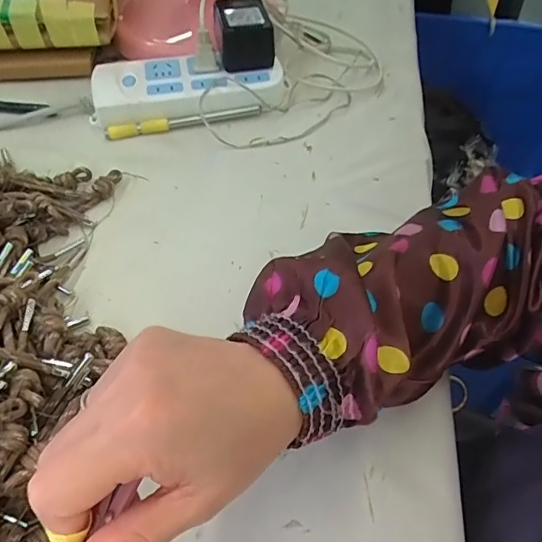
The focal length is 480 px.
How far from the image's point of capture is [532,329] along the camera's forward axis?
0.911 ft

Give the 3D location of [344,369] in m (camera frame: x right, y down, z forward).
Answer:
(0.034, 0.045, 0.220)

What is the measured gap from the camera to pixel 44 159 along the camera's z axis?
1.448 feet

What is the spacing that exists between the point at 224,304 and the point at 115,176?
159mm

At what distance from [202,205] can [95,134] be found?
5.72 inches

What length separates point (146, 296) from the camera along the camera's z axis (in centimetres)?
35.8

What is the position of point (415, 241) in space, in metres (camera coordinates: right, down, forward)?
(0.083, -0.017, 0.278)

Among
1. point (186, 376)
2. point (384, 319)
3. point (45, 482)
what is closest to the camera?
point (45, 482)

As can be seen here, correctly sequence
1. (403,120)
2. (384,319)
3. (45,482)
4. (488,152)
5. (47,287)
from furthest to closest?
(488,152) → (403,120) → (47,287) → (384,319) → (45,482)

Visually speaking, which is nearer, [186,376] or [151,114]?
[186,376]

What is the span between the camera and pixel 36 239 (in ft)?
1.245

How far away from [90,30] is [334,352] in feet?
1.420

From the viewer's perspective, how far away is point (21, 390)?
0.864ft

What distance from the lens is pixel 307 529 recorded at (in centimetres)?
26.6

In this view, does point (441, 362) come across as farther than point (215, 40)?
No

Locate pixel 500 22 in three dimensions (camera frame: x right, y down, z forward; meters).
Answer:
(0.527, -0.569, 1.109)

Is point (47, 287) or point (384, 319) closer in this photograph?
point (384, 319)

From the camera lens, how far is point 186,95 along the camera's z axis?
1.516ft

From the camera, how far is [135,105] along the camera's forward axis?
1.492 feet

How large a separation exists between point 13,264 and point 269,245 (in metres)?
0.193

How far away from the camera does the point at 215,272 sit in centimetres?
37.6

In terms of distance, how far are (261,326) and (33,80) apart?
43.7 cm
